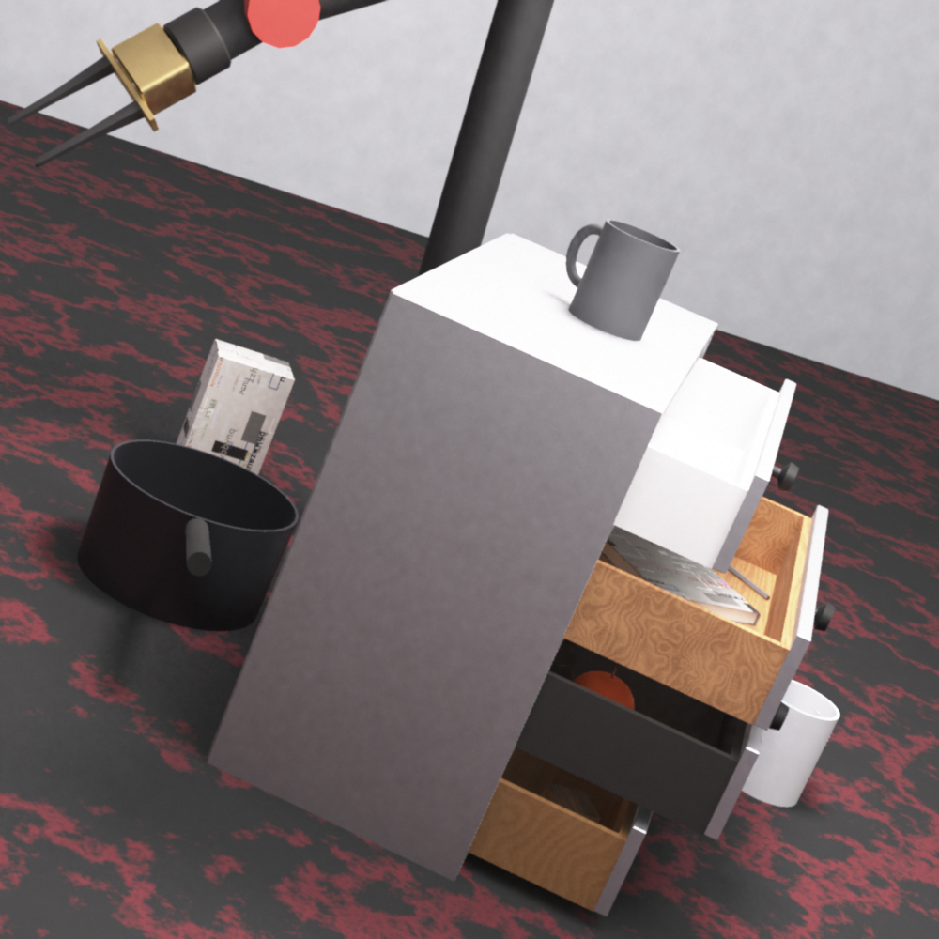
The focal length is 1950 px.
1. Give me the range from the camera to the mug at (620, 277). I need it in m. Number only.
1.74
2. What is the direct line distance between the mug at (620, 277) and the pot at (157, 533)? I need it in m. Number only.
0.52
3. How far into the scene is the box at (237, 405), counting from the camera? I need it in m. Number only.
2.28
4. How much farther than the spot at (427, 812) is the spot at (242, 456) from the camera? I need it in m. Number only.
0.66
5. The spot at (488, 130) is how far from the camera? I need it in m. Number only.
2.09
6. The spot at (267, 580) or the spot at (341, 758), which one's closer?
spot at (341, 758)
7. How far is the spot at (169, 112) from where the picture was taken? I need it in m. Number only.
4.07
